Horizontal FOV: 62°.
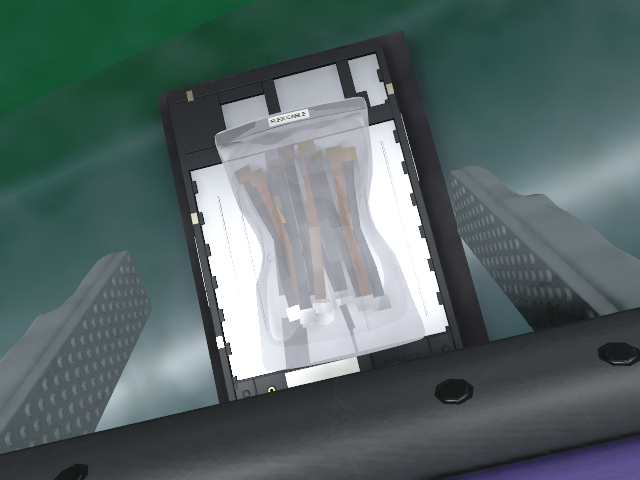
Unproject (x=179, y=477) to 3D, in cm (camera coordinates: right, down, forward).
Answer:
(-1.7, 2.9, 6.5)

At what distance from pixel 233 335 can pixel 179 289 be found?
2.00 inches

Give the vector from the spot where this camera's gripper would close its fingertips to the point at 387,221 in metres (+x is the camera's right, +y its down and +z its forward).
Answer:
(0.046, -0.011, 0.110)

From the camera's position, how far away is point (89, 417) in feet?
0.44

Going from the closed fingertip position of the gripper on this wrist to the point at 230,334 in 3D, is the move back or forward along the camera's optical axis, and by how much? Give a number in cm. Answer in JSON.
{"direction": "forward", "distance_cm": 10.9}

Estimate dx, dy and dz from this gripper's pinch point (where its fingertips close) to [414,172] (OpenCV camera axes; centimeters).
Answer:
(6.0, -3.8, 11.0)

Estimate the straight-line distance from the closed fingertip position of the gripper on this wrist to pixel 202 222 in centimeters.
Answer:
13.0

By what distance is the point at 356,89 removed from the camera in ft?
1.01

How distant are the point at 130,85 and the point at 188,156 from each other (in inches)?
2.94

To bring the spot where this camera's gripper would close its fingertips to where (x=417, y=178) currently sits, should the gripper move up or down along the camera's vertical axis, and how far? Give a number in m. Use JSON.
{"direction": "up", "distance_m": 0.034}

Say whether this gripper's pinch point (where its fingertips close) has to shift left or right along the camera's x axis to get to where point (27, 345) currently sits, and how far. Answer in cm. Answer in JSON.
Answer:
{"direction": "left", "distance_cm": 6.3}

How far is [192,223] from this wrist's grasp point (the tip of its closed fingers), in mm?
132

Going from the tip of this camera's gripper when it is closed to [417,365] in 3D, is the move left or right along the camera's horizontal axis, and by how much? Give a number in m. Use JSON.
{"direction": "right", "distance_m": 0.022}

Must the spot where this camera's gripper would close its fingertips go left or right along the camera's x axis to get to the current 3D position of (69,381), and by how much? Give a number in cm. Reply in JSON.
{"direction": "left", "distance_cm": 5.2}

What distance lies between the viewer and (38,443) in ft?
0.36

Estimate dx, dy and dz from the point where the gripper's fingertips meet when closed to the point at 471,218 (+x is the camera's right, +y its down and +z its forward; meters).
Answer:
(0.055, -0.007, -0.022)

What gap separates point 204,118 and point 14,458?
0.835 feet

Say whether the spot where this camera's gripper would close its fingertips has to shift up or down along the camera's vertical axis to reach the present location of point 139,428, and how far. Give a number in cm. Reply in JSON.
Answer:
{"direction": "down", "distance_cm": 2.6}

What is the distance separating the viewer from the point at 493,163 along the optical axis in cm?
31.6

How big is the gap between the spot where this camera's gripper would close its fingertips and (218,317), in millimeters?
124
